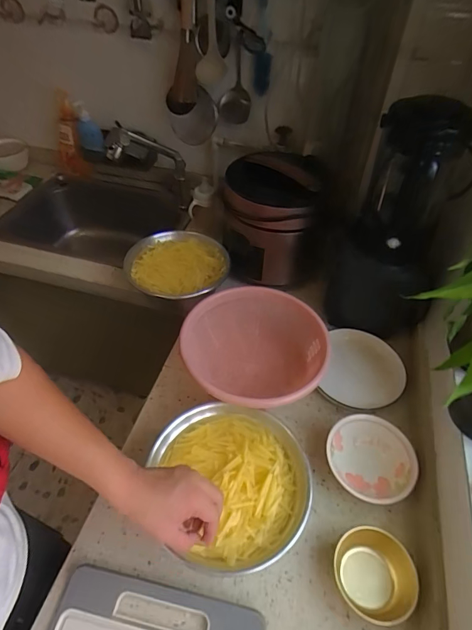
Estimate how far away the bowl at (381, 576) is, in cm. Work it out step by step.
Opposite edges: (377, 527), (377, 625)
True span ≈ 14.4 cm
Apparent span = 625 - 527 = 98 px
Focal length ≈ 380 px
Depth = focal length · true span / apparent span = 380 · 14.4 / 98 = 55.8 cm
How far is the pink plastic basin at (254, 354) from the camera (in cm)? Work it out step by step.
Opposite edges: (179, 347), (329, 347)
True span ≈ 31.3 cm
Apparent span = 329 - 179 = 150 px
Depth = focal length · true span / apparent span = 380 · 31.3 / 150 = 79.3 cm
